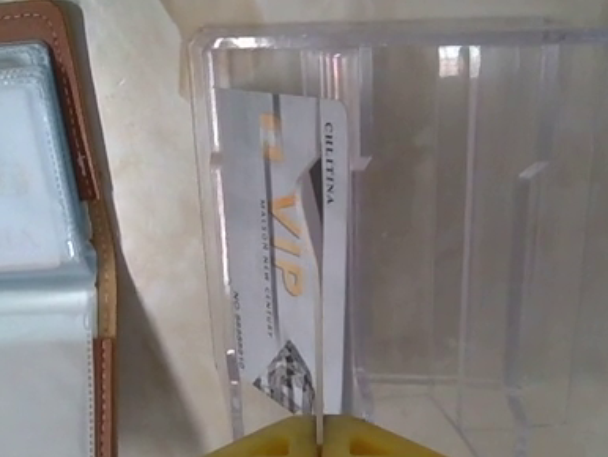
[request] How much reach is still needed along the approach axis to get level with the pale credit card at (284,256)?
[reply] Roughly 0.065 m.
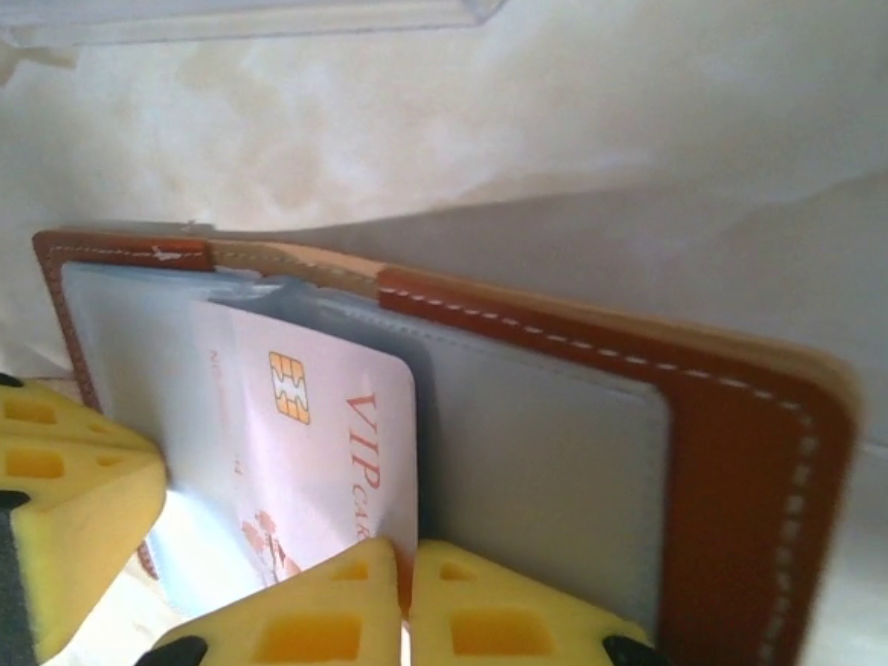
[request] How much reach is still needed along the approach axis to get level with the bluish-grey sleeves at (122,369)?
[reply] Roughly 0.050 m.
